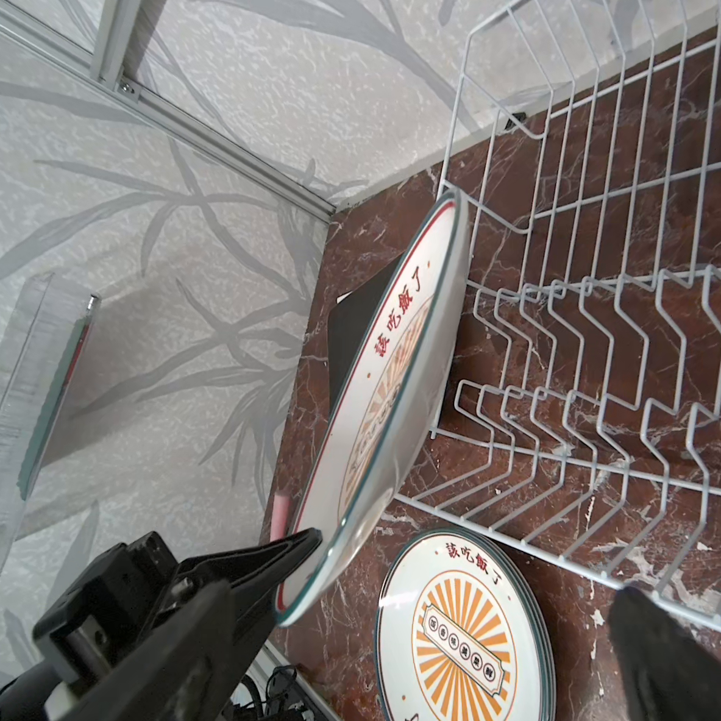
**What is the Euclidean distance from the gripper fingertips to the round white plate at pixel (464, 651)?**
Approx. 354 mm

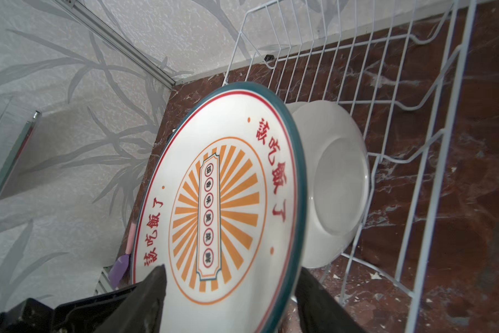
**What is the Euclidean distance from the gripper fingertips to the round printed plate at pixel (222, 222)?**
Approx. 41 mm

